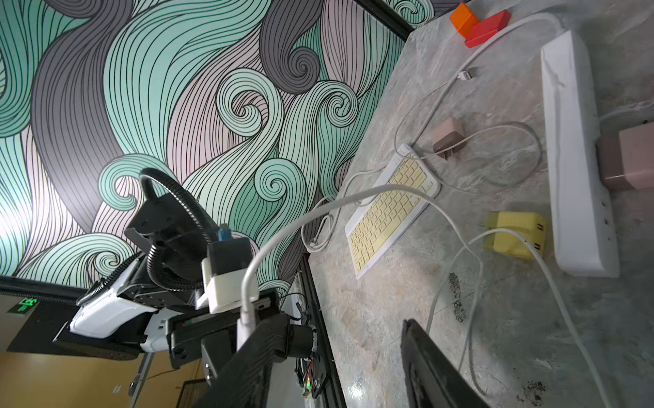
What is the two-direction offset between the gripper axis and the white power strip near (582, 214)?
right: 18.9 centimeters, then up: 0.2 centimeters
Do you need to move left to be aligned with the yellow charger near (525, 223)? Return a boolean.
false
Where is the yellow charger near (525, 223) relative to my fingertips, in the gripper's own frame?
right: 18.3 centimeters, then down: 2.8 centimeters, then forward: 12.8 centimeters
